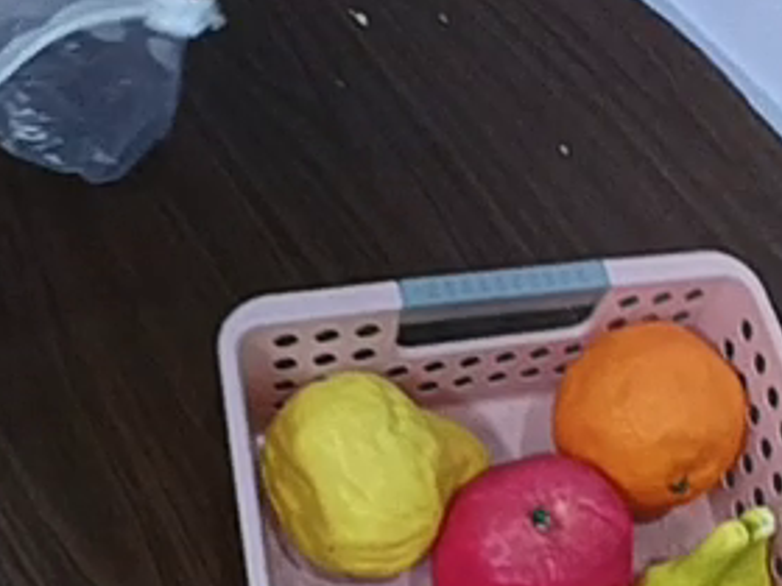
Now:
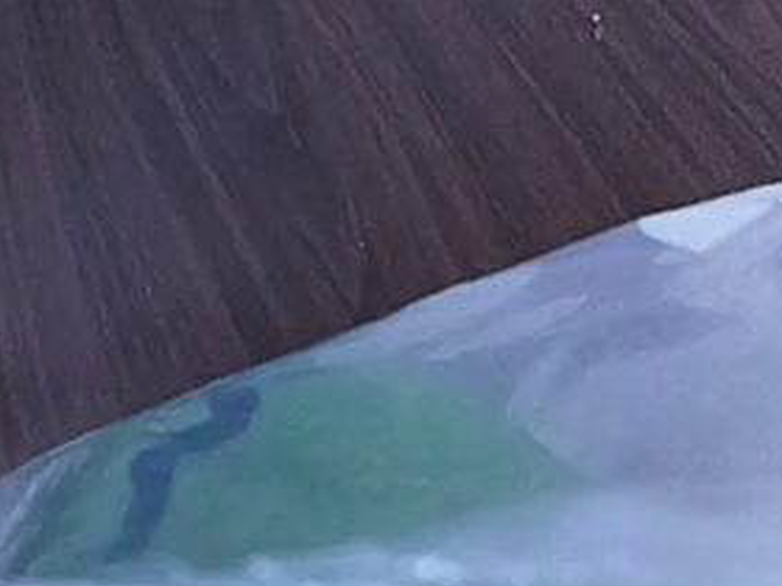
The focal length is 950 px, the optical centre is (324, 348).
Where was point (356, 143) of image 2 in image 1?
out of view
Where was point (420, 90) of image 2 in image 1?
out of view
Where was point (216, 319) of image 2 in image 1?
out of view
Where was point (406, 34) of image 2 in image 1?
out of view
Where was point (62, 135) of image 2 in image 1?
out of view
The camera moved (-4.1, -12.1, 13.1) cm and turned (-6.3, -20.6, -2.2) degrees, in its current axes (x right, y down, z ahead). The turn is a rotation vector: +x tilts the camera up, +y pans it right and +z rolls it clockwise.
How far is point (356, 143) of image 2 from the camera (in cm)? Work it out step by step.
In image 1: out of view, so can't triangulate
Depth ≈ 36.7 cm
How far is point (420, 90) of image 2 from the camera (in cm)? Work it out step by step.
In image 1: out of view, so can't triangulate
Depth ≈ 37.0 cm
